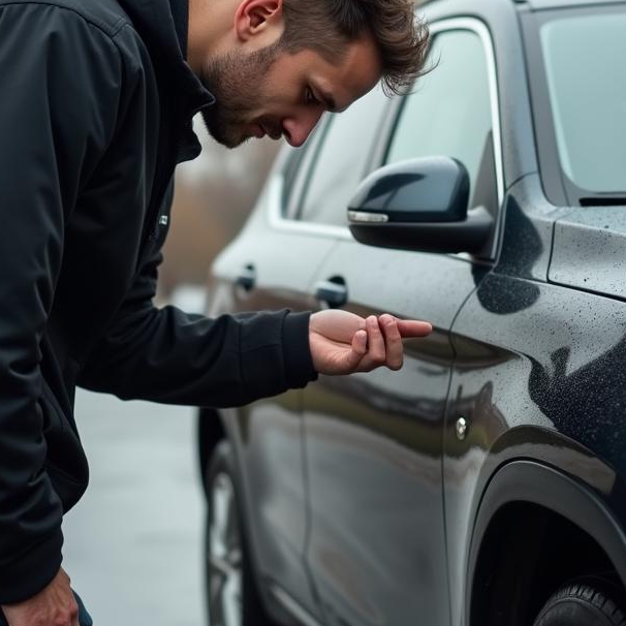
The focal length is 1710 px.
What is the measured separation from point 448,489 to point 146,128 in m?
0.91

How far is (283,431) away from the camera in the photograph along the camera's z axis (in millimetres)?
4111

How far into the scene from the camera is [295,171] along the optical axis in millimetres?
4975

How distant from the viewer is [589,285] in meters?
2.57

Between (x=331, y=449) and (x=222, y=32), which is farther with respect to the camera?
(x=331, y=449)

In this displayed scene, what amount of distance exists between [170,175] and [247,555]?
223cm

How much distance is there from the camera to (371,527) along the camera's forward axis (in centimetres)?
337

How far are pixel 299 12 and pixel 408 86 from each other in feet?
0.99

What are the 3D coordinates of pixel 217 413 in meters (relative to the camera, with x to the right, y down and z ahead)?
(-0.27, 0.29, 4.93)

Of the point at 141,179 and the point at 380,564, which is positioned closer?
the point at 141,179

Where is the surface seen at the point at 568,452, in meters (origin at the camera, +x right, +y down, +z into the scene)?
(0.35, 0.19, 2.34)

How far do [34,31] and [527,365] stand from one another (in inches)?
37.6

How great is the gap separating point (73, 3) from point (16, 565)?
2.32 ft

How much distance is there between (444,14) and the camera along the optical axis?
4.10 metres

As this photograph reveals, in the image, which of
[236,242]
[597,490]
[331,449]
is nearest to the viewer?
[597,490]

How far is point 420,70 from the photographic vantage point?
8.67ft

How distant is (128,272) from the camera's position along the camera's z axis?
238 cm

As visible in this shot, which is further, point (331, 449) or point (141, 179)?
point (331, 449)

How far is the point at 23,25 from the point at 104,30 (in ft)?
0.35

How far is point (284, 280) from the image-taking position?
432 cm

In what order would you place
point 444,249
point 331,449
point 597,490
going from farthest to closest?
point 331,449
point 444,249
point 597,490

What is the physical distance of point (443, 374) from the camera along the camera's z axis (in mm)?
2988

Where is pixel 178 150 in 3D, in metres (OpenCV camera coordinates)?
(-0.20, -0.24, 2.48)
